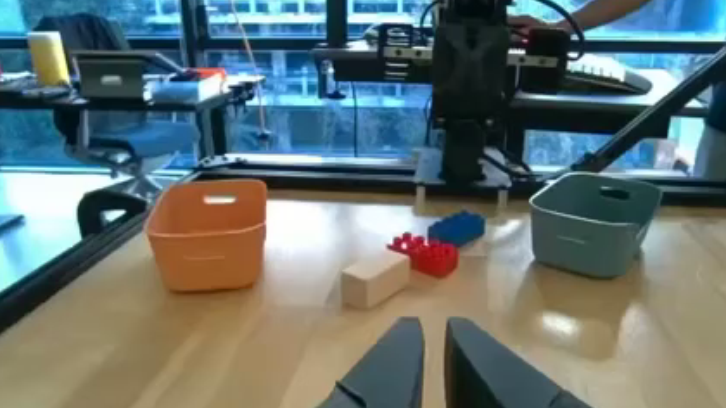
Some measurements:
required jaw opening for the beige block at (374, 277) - 3.8 cm
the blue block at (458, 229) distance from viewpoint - 60.7 cm
